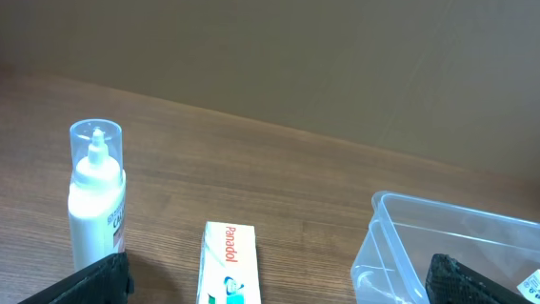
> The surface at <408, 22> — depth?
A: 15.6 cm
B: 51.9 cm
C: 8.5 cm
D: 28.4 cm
B
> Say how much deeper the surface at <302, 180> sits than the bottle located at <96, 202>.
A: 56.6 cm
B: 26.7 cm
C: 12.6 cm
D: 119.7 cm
B
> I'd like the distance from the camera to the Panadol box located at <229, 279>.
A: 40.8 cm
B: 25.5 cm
B
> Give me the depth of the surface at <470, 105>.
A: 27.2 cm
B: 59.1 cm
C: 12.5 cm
B
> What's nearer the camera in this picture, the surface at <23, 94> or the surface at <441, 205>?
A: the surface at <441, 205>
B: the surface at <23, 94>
A
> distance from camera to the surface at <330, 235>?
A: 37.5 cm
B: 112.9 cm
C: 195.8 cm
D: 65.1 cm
A
